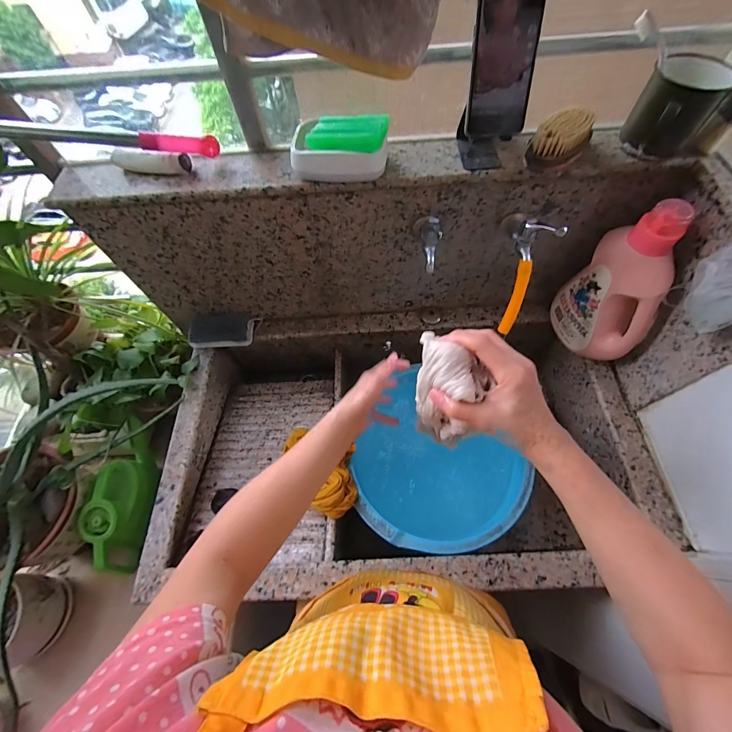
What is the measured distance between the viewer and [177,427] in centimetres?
67.9

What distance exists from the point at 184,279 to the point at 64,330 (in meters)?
0.349

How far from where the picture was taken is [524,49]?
1.287ft

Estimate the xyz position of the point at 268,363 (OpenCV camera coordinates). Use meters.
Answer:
(-0.277, -0.009, 0.958)

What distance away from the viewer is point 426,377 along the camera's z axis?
315mm

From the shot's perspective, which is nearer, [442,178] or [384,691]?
[384,691]

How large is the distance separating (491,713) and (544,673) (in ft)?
3.834

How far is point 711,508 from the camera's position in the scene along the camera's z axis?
503mm

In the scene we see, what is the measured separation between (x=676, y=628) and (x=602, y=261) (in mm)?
519

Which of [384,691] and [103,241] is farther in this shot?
[103,241]

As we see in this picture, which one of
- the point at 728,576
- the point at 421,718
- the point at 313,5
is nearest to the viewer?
the point at 421,718

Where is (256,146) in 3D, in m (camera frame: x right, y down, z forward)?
(-0.171, -0.344, 0.522)

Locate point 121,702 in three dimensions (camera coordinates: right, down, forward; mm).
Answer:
(-136, 187, 192)

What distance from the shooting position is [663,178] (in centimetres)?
51.2

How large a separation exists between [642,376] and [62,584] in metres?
1.233

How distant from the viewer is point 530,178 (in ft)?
1.607

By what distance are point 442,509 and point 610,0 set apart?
97.7 centimetres

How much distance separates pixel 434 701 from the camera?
19.4 cm

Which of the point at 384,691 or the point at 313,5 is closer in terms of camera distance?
the point at 384,691

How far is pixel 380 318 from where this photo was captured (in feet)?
2.517

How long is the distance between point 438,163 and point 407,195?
6.1 centimetres

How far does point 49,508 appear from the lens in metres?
0.659

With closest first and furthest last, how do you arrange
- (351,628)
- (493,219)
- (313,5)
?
(351,628) → (313,5) → (493,219)
